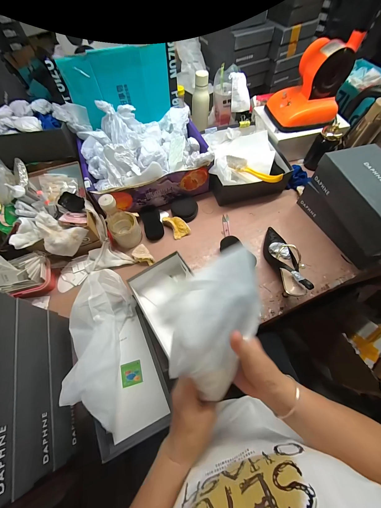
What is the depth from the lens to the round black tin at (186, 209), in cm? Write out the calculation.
Edges: (170, 209), (198, 209)
True span parallel to the image plane ≈ 9.6 cm
Span in pixels = 198 - 170 = 28 px
Focal length ≈ 200 px
Distance from the camera = focal length * true span / span in pixels = 200 * 9.6 / 28 = 68.6 cm
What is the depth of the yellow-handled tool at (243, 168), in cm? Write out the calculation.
Edges: (226, 159), (282, 179)
True span parallel to the image plane ≈ 19.7 cm
Span in pixels = sqrt((282 - 226)^2 + (179 - 159)^2) = 59 px
Distance from the camera = focal length * true span / span in pixels = 200 * 19.7 / 59 = 66.8 cm
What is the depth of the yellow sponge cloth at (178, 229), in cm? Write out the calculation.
Edges: (164, 217), (180, 239)
True span parallel to the image plane ≈ 9.2 cm
Span in pixels = sqrt((180 - 164)^2 + (239 - 217)^2) = 27 px
Distance from the camera = focal length * true span / span in pixels = 200 * 9.2 / 27 = 68.1 cm
